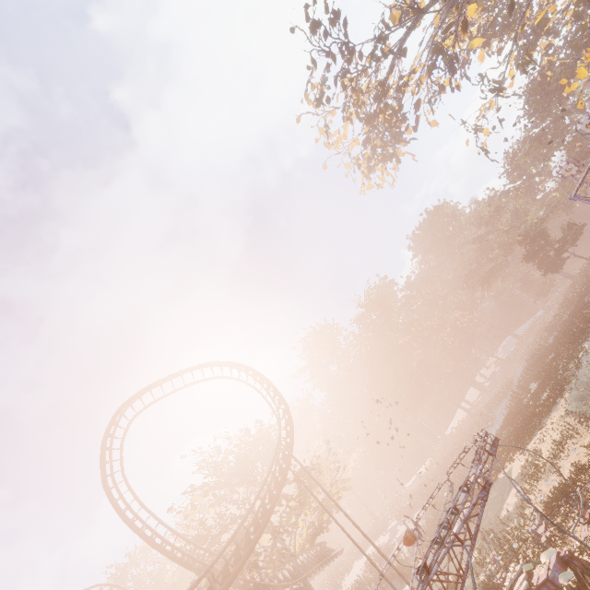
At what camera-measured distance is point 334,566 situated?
193 ft

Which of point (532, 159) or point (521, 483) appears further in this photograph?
point (532, 159)

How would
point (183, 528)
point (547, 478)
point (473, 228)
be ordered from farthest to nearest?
point (473, 228), point (183, 528), point (547, 478)

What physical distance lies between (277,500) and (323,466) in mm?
14423

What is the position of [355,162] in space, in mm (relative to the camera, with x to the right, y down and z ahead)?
(5680, -12444, 27750)

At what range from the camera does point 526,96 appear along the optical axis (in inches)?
1777

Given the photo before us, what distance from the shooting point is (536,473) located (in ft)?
50.4

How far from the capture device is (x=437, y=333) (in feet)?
216

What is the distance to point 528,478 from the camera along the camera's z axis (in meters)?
16.3

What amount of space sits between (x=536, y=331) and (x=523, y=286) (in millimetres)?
9324

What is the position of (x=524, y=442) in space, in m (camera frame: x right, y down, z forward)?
(15.29, 9.81, 19.69)

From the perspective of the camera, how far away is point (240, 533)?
24.5m

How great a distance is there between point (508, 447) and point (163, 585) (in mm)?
72872

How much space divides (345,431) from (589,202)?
5373cm

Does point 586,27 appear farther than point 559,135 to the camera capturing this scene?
No

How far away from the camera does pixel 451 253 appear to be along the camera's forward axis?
5841 cm

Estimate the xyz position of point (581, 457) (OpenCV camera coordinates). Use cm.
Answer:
(1311, 745, 1352)

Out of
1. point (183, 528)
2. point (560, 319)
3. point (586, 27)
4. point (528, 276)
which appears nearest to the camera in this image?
point (183, 528)

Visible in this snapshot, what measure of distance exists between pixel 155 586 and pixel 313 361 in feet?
169

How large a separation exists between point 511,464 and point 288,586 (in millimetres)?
19403

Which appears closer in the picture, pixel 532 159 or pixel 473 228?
pixel 532 159

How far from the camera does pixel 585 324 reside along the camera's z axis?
22609 mm

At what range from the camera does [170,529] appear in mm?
21594
